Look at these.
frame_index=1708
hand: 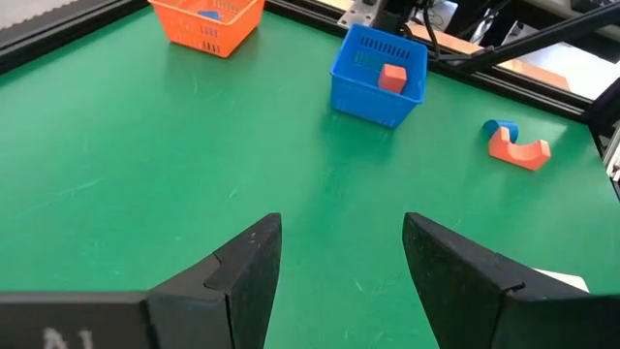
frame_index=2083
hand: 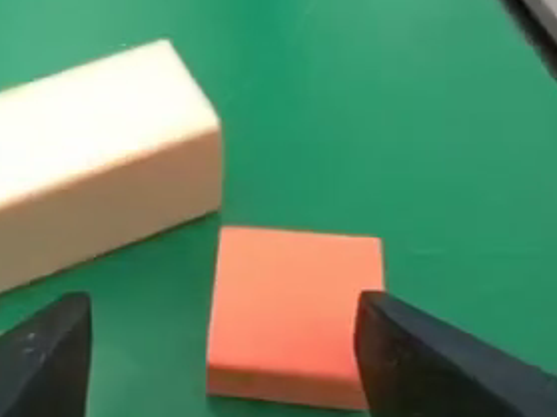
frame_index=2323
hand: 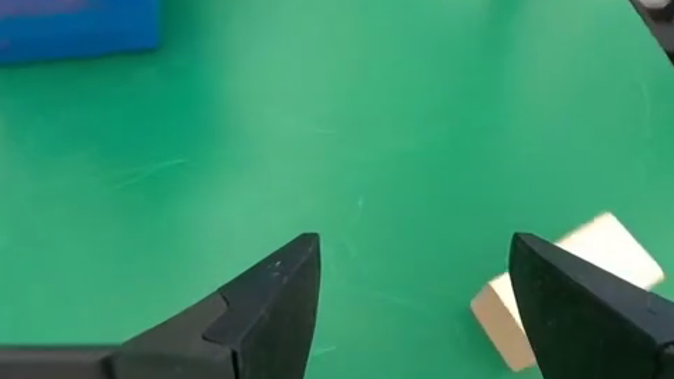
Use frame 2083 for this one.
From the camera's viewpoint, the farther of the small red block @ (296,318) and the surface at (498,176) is the surface at (498,176).
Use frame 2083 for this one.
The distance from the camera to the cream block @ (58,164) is 11.6 cm.
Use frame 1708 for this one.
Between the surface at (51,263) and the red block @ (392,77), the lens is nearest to the surface at (51,263).
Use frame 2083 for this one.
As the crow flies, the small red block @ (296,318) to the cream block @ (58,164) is 5.1 cm.
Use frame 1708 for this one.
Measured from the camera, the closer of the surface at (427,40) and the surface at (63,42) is the surface at (63,42).
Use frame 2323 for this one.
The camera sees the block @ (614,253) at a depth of 16.0 cm.
